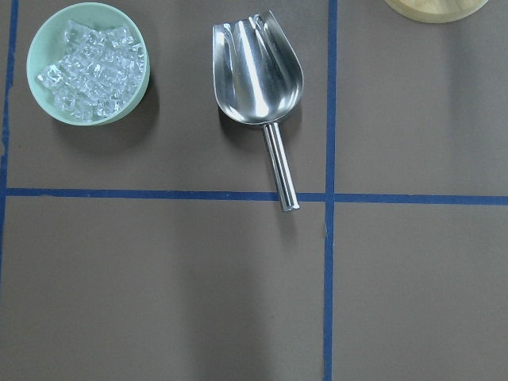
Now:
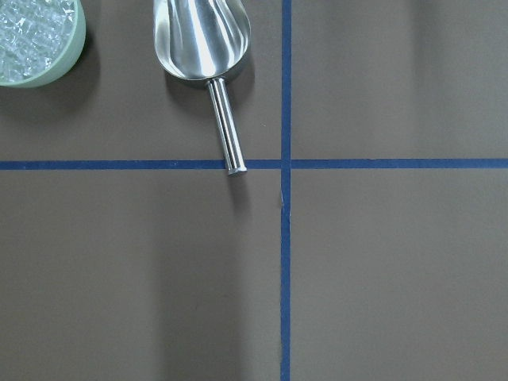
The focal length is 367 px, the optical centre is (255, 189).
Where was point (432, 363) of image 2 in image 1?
out of view
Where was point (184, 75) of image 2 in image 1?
[242, 119]
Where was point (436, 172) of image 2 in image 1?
[468, 208]
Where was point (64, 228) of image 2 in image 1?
[125, 252]
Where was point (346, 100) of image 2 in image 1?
[386, 140]
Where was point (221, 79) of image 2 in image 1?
[275, 123]
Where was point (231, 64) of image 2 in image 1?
[285, 110]
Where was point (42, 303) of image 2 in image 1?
[104, 320]
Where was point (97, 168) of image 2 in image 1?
[156, 198]
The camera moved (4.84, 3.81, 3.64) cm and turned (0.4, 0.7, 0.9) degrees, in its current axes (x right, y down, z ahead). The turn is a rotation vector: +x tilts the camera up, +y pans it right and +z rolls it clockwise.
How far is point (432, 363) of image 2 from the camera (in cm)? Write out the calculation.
In image 1: out of view, so can't triangulate
Estimated depth ~ 37.0 cm
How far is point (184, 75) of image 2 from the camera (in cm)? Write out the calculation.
In image 1: (242, 119)
Lens distortion: small
With the camera's turn undone = (242, 119) rotated by (-0.4, -0.7, -0.9) degrees = (236, 122)
Shift in x = 236 - 184 = 52 px
Pixels from centre = 236 - 255 = -19 px
Depth = (focal length * move right - pixels from centre * move ahead) / shift = (367 * 4.84 - (-19) * 3.64) / 52 = (1776.28 - (-69.16)) / 52 = 1845.44 / 52 = 35.5 cm
